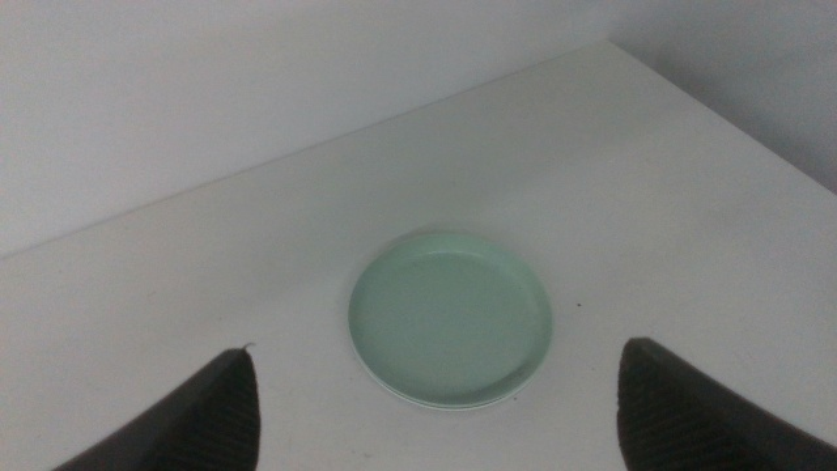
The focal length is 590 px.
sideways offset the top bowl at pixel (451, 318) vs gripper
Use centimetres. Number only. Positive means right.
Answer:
2.8
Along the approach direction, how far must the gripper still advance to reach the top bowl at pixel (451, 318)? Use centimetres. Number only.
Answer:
39.3
